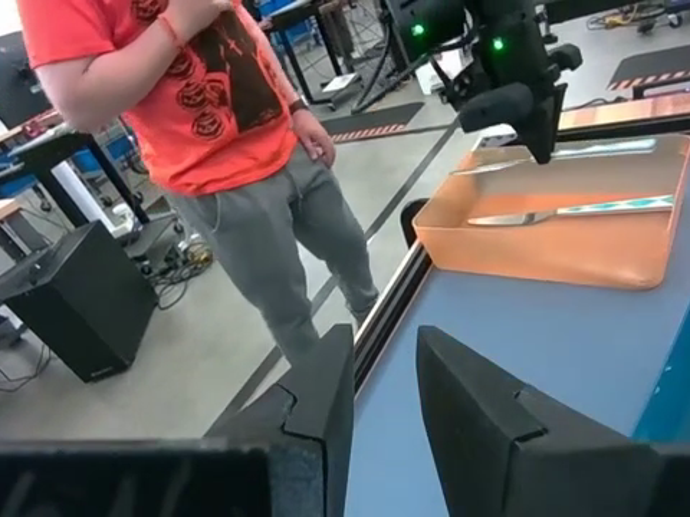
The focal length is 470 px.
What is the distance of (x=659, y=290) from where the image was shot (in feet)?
1.371

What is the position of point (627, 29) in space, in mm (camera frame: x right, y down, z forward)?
(2055, -1669, 3377)

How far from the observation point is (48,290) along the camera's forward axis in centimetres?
198.0

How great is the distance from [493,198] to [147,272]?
2700mm

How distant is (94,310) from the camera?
2164 mm

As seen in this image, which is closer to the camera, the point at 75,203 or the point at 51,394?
the point at 51,394

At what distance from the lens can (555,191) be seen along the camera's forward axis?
591 mm

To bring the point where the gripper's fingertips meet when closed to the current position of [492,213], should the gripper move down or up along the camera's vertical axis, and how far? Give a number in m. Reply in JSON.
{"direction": "up", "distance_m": 0.079}

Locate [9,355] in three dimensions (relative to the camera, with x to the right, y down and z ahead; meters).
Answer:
(-2.043, 0.590, 2.792)

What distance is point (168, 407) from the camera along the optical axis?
1918mm

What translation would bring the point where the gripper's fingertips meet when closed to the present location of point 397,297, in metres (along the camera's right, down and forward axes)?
(0.050, 0.025, 0.419)

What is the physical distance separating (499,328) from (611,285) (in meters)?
0.112

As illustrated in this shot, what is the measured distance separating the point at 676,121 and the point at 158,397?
6.623ft

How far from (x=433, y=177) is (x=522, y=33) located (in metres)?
2.289

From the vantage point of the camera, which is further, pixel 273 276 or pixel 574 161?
pixel 273 276

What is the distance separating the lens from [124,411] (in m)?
2.000

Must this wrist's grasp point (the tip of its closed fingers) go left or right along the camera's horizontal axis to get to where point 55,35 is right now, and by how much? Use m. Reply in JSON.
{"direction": "left", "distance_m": 0.459}

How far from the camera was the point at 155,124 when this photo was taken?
92.1 centimetres

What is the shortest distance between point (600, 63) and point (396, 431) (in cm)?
344.0

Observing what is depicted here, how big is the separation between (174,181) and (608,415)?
89.9 centimetres

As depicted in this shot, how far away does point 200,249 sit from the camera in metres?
2.962

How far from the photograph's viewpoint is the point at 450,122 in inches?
126.18

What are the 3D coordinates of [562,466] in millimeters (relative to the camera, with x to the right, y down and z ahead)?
(22, 21, 47)

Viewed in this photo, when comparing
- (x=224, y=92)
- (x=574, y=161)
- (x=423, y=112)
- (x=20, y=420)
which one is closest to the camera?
(x=574, y=161)

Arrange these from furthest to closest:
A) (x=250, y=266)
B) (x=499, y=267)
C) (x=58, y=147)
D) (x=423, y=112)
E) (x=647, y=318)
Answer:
(x=423, y=112) > (x=58, y=147) > (x=250, y=266) > (x=499, y=267) > (x=647, y=318)

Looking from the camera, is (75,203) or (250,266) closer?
(250,266)

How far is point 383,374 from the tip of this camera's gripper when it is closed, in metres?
0.358
